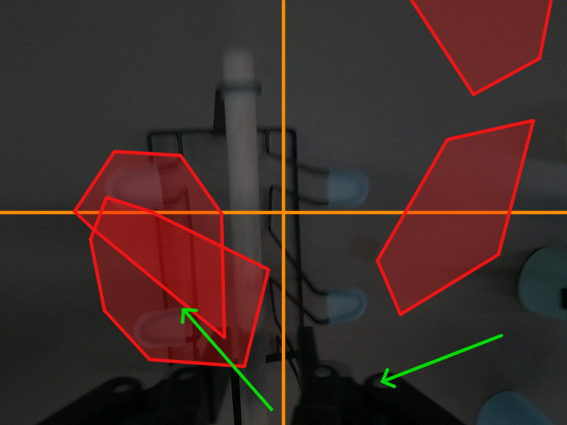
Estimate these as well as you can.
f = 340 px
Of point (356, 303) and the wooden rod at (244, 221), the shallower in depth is the wooden rod at (244, 221).
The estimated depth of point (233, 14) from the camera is 300 mm.
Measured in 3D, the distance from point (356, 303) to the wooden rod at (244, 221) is 163 mm.
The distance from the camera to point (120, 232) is 307 mm.
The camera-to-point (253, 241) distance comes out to 148 mm.
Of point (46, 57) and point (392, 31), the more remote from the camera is point (392, 31).
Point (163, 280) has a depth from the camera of 318 mm.
